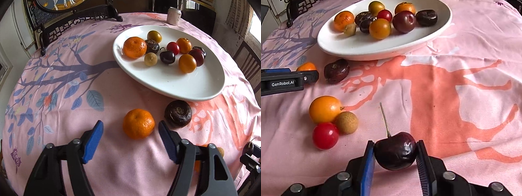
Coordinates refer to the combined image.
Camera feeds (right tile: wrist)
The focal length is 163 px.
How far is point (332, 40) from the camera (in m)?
0.28
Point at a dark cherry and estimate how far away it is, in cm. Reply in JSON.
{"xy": [395, 151], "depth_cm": 10.5}
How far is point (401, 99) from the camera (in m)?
0.19
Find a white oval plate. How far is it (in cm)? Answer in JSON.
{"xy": [425, 37], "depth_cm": 19.9}
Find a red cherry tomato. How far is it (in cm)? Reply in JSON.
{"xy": [325, 135], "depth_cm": 15.2}
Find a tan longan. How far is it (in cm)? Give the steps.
Pixel: (347, 122)
Edges: (341, 112), (353, 132)
Apparent span = √((353 - 341)² + (132 - 112)²) = 23 px
Real span ≈ 2.5 cm
Distance = focal length × real span / apparent span = 163 × 2.5 / 23 = 17.7 cm
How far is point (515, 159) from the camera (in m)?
0.12
